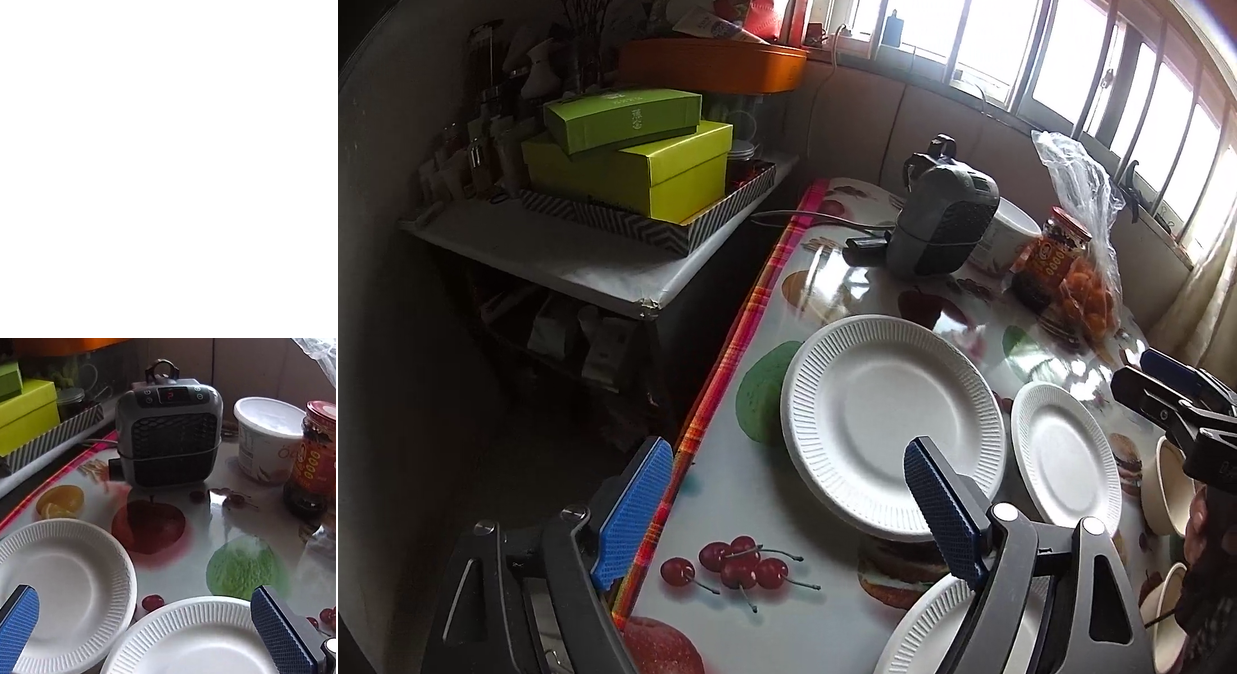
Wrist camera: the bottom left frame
<question>Verify: width of the heater at (168, 431) > 5 centimetres? (yes/no)</question>
<answer>Yes</answer>
